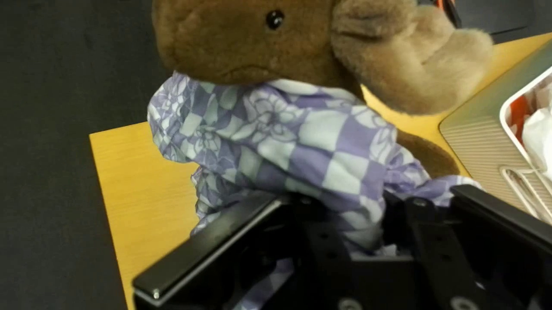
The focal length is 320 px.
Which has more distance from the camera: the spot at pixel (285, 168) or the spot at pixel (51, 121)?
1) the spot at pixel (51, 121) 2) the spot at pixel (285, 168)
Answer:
1
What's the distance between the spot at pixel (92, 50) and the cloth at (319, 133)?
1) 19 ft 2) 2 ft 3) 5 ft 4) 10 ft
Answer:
3
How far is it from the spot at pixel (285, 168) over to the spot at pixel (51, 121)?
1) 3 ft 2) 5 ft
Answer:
2
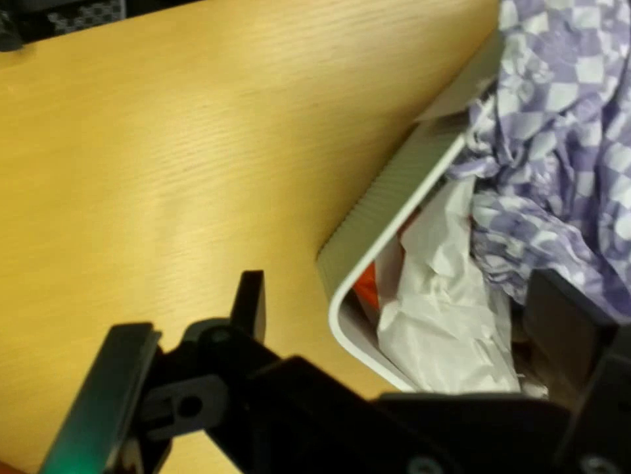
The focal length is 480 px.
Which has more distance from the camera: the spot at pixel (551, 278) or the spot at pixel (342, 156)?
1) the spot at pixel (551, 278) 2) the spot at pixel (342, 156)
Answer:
2
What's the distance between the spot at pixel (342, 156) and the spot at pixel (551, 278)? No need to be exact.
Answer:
1 ft
